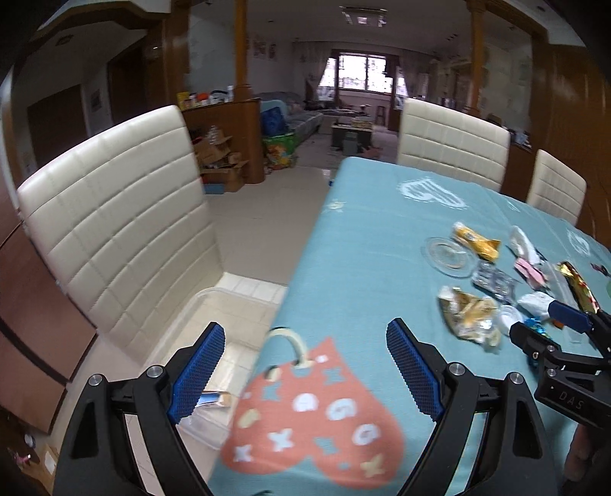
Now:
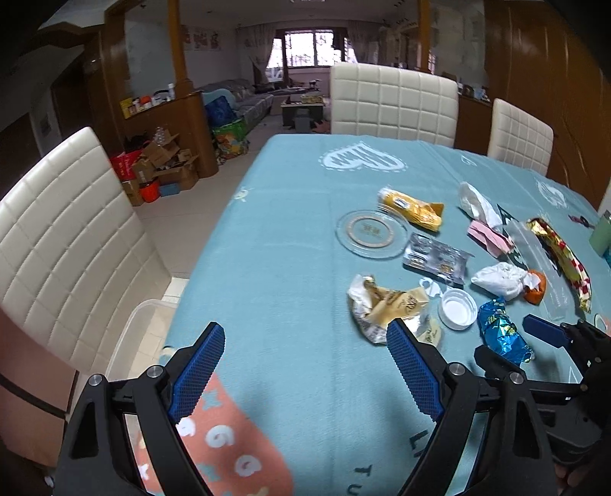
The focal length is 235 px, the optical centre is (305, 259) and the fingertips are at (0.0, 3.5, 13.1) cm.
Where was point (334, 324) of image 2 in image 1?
[430, 320]
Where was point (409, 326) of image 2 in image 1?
[484, 326]
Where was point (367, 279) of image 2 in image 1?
[454, 288]
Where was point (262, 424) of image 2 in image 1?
[381, 396]
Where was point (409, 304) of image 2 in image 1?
[484, 308]
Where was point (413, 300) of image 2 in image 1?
[487, 306]
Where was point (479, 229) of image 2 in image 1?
[523, 265]
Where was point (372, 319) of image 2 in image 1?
[462, 317]
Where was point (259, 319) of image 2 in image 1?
[372, 311]
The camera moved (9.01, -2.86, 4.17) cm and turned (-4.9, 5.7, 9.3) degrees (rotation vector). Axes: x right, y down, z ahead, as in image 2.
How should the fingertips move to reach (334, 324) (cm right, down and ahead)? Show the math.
Match in image 1: (430, 320)
Lens distortion: too large to triangulate
Estimated depth ≈ 18.6 cm
Right of the camera ≈ 2.3 cm
Down from the camera ≈ 5.3 cm
From the fingertips = (right, down, depth) - fingertips = (2.3, 5.3, 18.6) - (0.0, 3.5, 13.1) = (2.3, 1.8, 5.5) cm
If I closed now, would that point be between the fingertips? no
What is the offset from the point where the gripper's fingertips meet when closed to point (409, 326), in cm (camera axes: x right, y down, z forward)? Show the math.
Match in image 1: (484, 326)
Lens distortion: too large to triangulate
Estimated depth ≈ 15.9 cm
Right of the camera ≈ 7.8 cm
Down from the camera ≈ 5.0 cm
From the fingertips = (right, down, depth) - fingertips = (7.8, 5.0, 15.9) - (0.0, 3.5, 13.1) = (7.8, 1.5, 2.8) cm
If I closed now, would that point be between the fingertips? no
